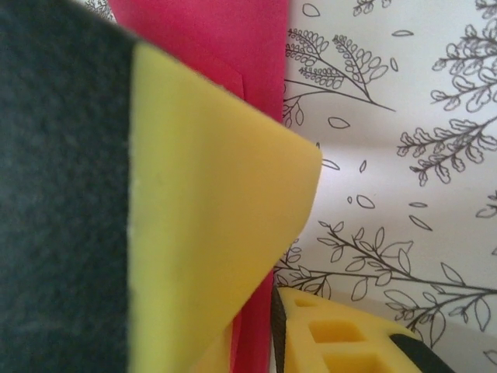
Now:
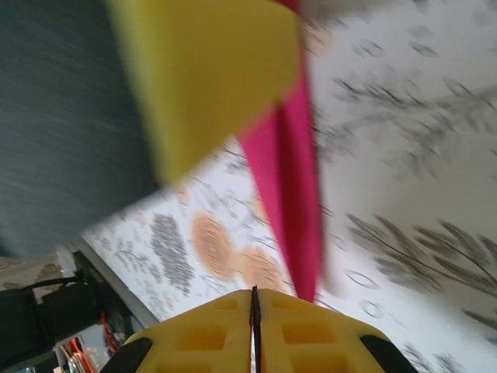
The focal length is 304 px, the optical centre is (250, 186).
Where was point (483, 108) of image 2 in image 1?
[477, 304]
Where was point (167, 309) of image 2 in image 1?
out of view
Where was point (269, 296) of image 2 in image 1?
on the gripper
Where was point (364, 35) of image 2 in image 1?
[359, 186]
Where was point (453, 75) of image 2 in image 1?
[449, 260]
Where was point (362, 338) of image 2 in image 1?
on the gripper
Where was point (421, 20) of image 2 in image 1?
[421, 194]
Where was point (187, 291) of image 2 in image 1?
out of view
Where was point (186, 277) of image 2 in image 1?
out of view
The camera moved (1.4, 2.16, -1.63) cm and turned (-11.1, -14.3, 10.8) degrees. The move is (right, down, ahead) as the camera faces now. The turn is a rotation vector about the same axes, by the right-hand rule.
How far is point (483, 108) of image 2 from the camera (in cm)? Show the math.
In image 1: (477, 304)
Lens distortion: small
Without the rotation = (477, 304) rotated by (11.1, 14.3, -10.8) degrees = (627, 201)
Shift in x = 627 − 483 = 144 px
Pixels from centre = 627 − 250 = 377 px
Depth = (focal length × move right − pixels from centre × move ahead) / shift = (304 × 1.4 − 377 × (-1.63)) / 144 = (425.6 − (-614.51)) / 144 = 1040.11 / 144 = 7.2 cm
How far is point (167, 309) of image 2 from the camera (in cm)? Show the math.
In image 1: out of view, so can't triangulate
Depth by eye ≈ 25.6 cm
